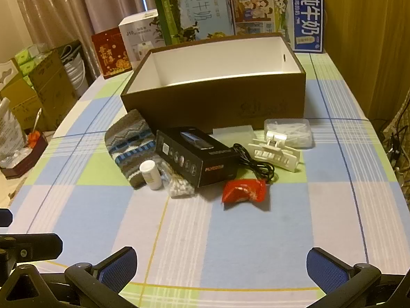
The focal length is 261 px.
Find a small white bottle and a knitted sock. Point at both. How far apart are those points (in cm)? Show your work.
Small white bottle: at (151, 174), depth: about 40.5 cm
Knitted sock: at (130, 146), depth: about 46.3 cm
Offset across the image: about 8.1 cm
Depth offset = 46.3 - 40.5 = 5.8 cm
Total distance = sqrt(offset across the image^2 + depth offset^2) = sqrt(8.1^2 + 5.8^2) = 10.0 cm
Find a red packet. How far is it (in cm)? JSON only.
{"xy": [243, 189], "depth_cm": 36.9}
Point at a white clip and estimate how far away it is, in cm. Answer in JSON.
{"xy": [275, 152], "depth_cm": 40.5}
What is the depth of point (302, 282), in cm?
30.0
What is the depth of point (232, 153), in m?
0.400
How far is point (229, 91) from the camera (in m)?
0.430
